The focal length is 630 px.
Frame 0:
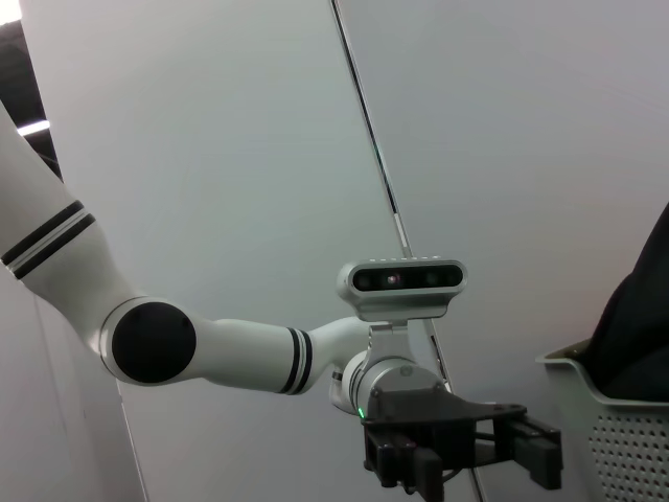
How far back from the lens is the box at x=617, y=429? Roughly 51.0 cm.
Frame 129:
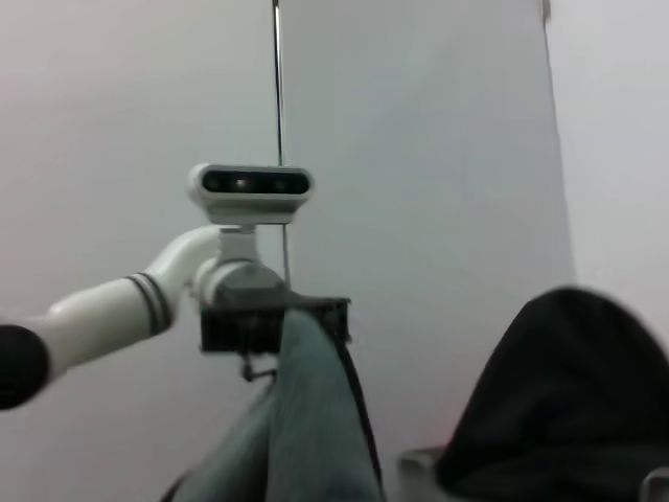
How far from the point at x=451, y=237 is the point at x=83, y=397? Looks like 47.7 cm.
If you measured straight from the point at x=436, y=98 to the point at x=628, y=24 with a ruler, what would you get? Close to 24.1 cm.
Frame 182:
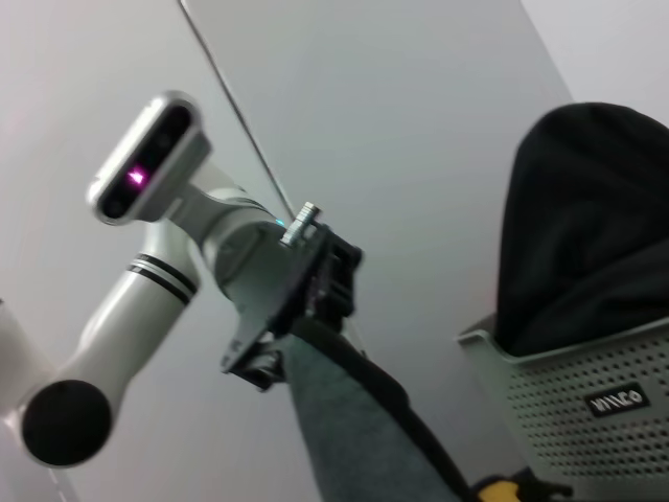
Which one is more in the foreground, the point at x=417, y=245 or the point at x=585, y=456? Looks like the point at x=585, y=456.
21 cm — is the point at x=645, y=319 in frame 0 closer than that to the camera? No.
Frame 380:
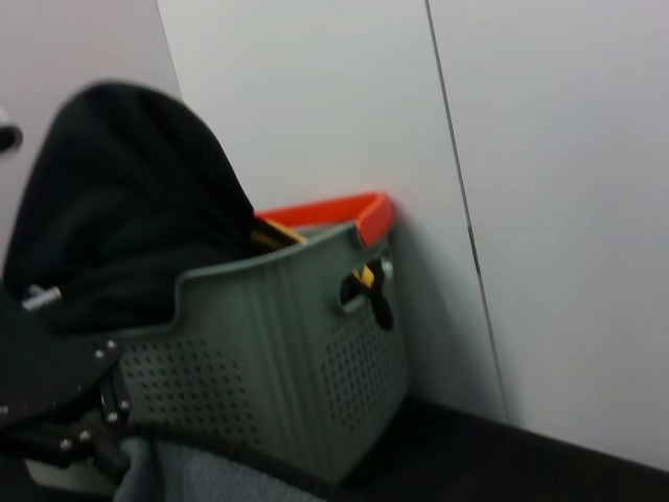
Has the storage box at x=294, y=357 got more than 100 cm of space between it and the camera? No.
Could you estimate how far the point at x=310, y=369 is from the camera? The depth is 49.8 cm.
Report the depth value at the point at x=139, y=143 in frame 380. Looks like 49.3 cm.
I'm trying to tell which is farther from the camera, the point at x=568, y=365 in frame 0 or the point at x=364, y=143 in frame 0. That's the point at x=364, y=143 in frame 0.
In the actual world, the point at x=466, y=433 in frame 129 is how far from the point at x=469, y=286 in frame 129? About 29.3 cm apart.
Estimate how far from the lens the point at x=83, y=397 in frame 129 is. It's roughly 70.4 cm from the lens.
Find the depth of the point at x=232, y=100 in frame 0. Looks like 73.9 cm.
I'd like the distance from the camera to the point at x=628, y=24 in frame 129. Close to 76.1 cm.
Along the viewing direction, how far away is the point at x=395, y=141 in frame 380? Depth: 62.6 cm.
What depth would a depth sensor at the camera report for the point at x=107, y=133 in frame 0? Maybe 75.3 cm.
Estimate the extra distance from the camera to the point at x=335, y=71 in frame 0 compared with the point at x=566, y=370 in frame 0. Roughly 18.1 cm.
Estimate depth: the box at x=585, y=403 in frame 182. Approximately 53.5 cm.
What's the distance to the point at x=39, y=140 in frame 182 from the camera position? About 76.4 cm from the camera.
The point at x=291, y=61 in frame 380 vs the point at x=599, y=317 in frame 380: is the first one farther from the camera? Yes.
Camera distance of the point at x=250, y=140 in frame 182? Maybe 77.2 cm.
